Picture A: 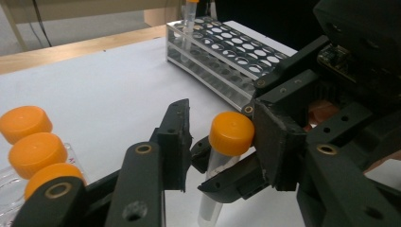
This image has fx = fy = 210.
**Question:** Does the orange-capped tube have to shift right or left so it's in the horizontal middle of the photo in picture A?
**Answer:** Right

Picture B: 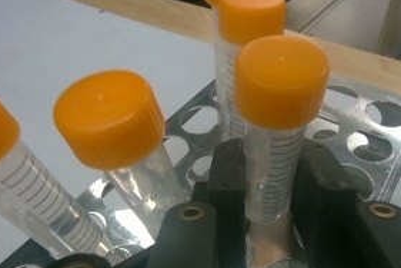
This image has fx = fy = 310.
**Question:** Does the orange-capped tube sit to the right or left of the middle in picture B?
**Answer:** Right

